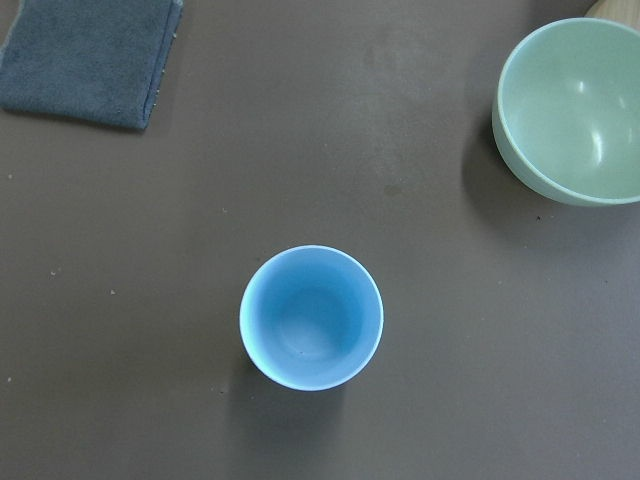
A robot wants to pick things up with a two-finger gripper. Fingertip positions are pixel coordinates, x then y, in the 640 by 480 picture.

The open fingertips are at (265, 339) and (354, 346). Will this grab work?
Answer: No

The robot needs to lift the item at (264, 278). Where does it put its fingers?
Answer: [[236, 332], [385, 304]]

